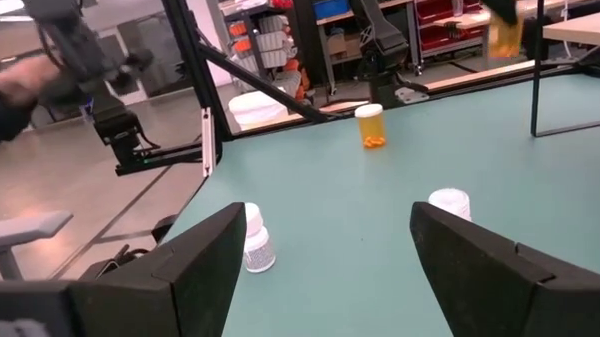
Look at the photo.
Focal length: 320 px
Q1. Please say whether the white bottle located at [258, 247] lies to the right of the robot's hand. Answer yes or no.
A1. no

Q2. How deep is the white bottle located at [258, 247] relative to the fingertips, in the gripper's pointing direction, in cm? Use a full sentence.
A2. The forward distance from the fingertips along the gripper's axis to the white bottle located at [258, 247] is 17.9 cm.

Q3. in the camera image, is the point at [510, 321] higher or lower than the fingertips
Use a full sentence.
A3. The point at [510, 321] is lower in the camera image.

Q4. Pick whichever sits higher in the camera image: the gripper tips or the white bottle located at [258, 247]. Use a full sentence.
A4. The gripper tips are higher in the camera image.

